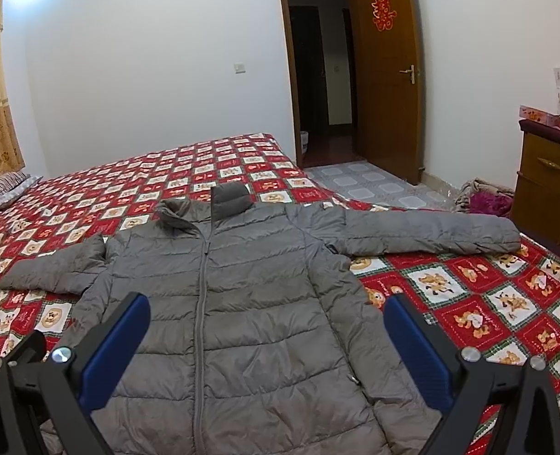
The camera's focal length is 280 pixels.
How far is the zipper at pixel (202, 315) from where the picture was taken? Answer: 0.363 m
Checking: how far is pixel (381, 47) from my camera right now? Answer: 1.983 m
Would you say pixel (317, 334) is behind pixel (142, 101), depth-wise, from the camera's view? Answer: nope
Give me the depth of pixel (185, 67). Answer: 1.981 m
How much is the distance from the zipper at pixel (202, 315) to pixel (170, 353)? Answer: 0.073 m
